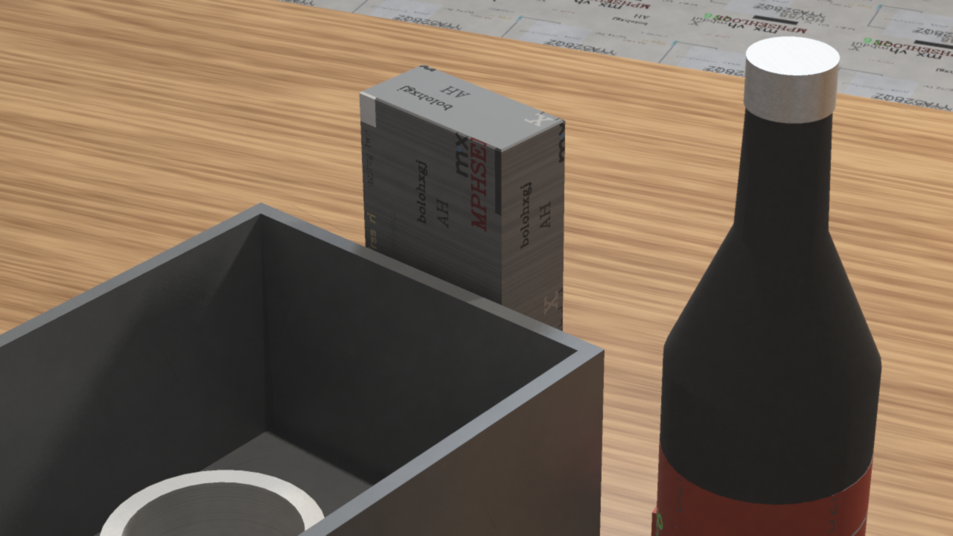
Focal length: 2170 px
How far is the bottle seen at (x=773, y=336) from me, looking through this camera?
72 centimetres

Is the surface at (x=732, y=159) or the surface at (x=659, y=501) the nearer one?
The surface at (x=659, y=501)

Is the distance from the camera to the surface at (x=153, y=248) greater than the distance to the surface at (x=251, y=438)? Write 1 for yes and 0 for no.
1

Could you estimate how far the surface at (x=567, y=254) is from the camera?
120 centimetres

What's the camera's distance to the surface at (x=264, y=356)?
103 centimetres

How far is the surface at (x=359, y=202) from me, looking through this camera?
126 centimetres

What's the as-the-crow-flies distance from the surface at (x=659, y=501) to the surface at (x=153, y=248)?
50 centimetres

